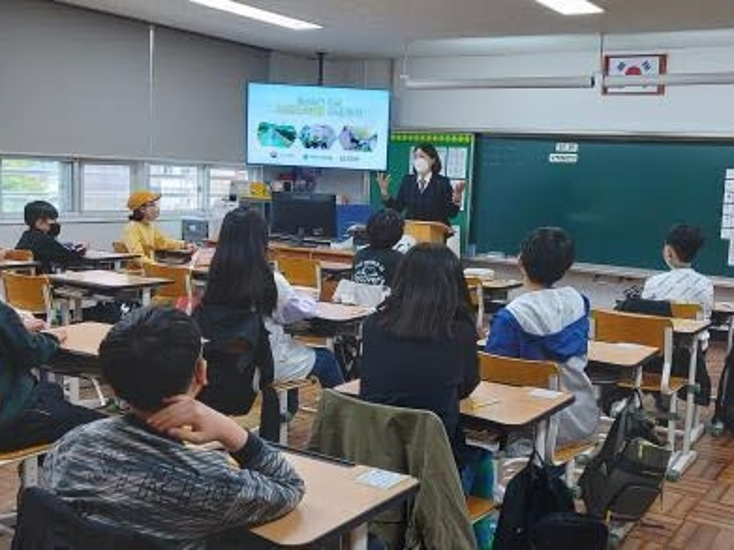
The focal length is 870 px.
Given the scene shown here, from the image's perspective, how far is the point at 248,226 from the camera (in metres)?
3.32

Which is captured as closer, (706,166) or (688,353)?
(688,353)

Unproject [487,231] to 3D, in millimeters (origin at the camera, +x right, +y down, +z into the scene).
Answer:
(1191, -427, 8608)

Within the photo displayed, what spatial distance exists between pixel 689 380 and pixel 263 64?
20.8 feet

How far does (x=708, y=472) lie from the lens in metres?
4.15

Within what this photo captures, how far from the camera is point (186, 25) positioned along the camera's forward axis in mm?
7880

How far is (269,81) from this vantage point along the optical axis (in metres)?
9.25

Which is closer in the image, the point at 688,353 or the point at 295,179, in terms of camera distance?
the point at 688,353

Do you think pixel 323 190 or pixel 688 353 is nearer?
pixel 688 353

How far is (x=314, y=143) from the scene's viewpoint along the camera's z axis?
8.97 metres

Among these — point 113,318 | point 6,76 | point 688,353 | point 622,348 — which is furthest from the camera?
point 6,76

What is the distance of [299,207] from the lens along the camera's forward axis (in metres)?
7.57

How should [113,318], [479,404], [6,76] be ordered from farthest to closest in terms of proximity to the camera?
[6,76] > [113,318] > [479,404]

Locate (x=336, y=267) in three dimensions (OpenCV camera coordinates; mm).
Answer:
(-211, -53, 6244)

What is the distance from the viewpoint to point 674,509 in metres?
3.64

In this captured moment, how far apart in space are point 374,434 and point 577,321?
3.68 feet

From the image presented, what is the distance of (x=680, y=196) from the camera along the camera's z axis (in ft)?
24.8

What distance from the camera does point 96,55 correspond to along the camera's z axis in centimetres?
759

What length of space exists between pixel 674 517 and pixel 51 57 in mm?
6013

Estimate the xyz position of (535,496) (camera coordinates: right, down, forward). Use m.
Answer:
(0.48, 0.63, 2.47)

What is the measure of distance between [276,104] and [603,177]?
3.35 metres

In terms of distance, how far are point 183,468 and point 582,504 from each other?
2023 mm

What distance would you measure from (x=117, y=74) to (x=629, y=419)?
6.19 meters
